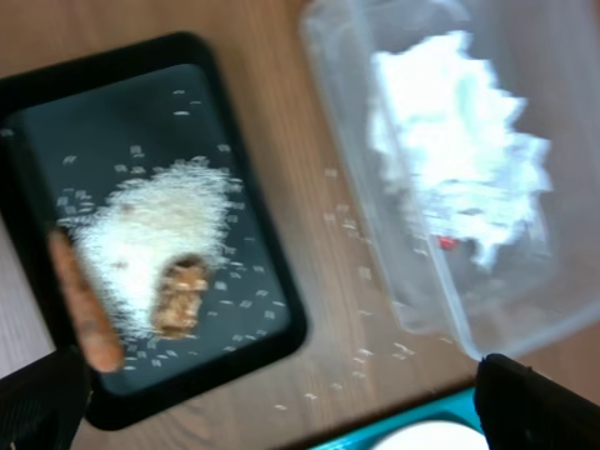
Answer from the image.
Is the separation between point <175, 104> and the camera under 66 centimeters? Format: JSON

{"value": true}

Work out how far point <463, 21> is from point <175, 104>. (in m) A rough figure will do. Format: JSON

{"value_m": 0.27}

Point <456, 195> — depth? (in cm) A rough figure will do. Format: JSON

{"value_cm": 37}

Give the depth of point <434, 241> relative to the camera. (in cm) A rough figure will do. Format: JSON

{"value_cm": 29}

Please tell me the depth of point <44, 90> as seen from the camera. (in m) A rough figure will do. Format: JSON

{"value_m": 0.32}

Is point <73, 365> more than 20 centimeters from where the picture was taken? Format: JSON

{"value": false}

